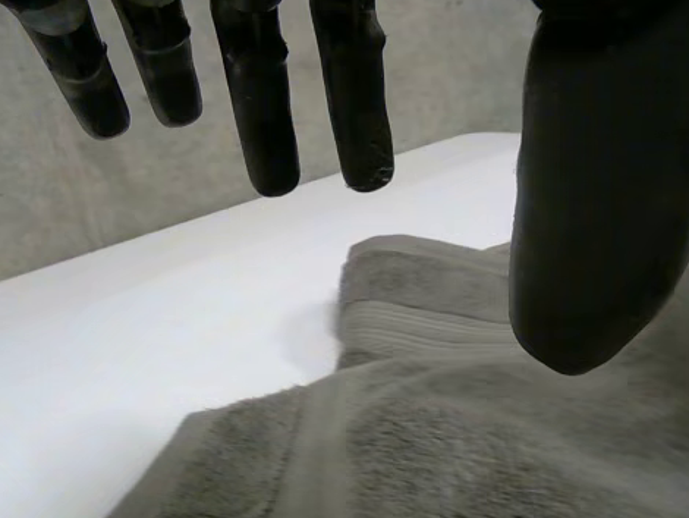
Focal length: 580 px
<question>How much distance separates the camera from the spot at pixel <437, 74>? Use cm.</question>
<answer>95.8</answer>
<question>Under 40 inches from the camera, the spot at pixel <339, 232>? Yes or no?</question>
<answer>Yes.</answer>
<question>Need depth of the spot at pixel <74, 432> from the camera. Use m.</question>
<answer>0.299</answer>
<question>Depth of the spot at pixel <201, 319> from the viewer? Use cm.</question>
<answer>41.8</answer>
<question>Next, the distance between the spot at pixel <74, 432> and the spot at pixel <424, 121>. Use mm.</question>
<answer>784</answer>
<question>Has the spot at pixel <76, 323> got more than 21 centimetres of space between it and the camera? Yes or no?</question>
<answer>Yes.</answer>
